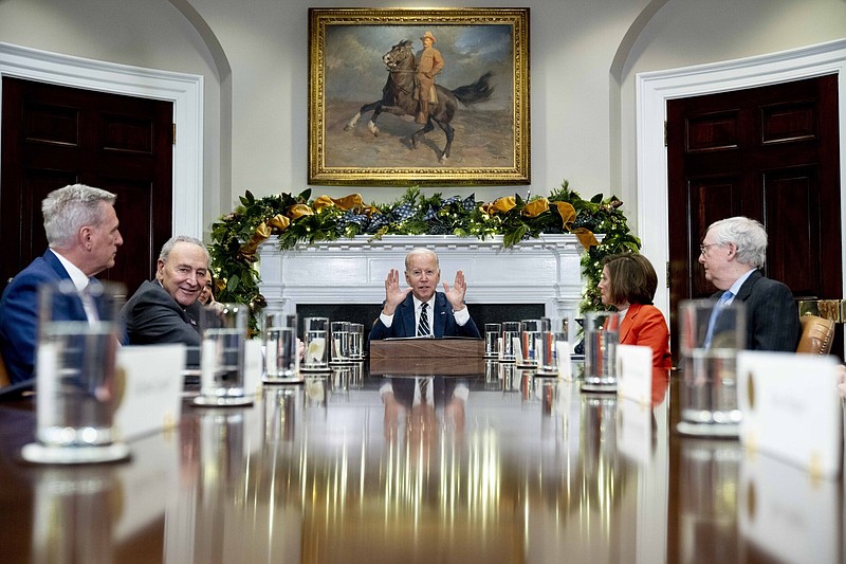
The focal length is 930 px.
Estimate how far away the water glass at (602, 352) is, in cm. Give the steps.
Edge pixels: (602, 312), (598, 392)
Actual size: about 16.2 cm
Apparent size = sqrt((602 - 598)^2 + (392 - 312)^2) = 80 px
Distance from the camera = focal length * actual size / apparent size = 930 * 16.2 / 80 = 188.3 cm
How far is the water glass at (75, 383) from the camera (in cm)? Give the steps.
Edge pixels: (71, 282), (70, 464)
Actual size: about 17.7 cm
Apparent size = sqrt((71 - 70)^2 + (464 - 282)^2) = 182 px
Distance from the camera = focal length * actual size / apparent size = 930 * 17.7 / 182 = 90.4 cm
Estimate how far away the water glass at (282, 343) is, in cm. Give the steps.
Edge pixels: (282, 312), (283, 384)
Actual size: about 17.1 cm
Apparent size = sqrt((283 - 282)^2 + (384 - 312)^2) = 72 px
Distance from the camera = focal length * actual size / apparent size = 930 * 17.1 / 72 = 220.9 cm
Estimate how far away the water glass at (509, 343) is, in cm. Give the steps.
Edge pixels: (511, 321), (508, 361)
Actual size: about 16.9 cm
Apparent size = sqrt((511 - 508)^2 + (361 - 321)^2) = 40 px
Distance from the camera = focal length * actual size / apparent size = 930 * 16.9 / 40 = 392.9 cm
